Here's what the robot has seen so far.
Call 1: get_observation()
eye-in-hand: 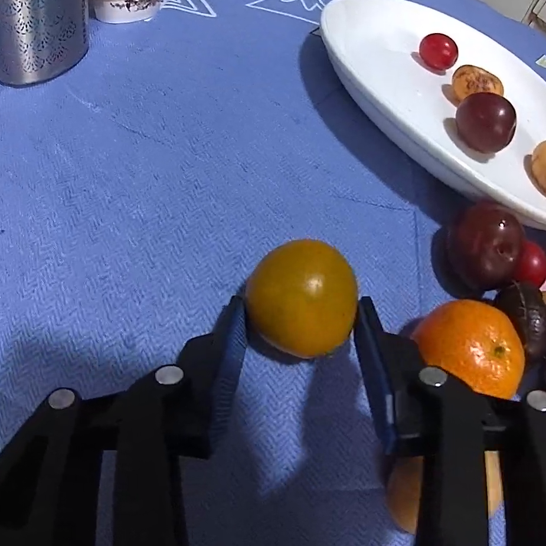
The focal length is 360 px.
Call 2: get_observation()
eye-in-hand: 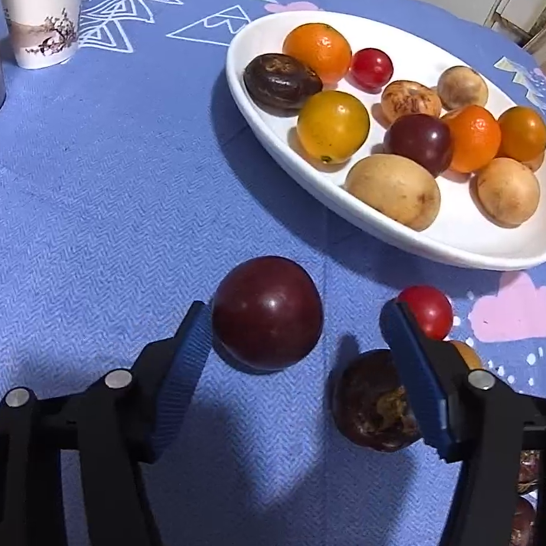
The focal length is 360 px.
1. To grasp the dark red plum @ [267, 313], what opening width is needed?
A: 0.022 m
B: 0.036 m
B: 0.036 m
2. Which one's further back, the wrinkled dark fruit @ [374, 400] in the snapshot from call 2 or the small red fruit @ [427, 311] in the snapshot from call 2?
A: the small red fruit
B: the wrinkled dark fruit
A: the small red fruit
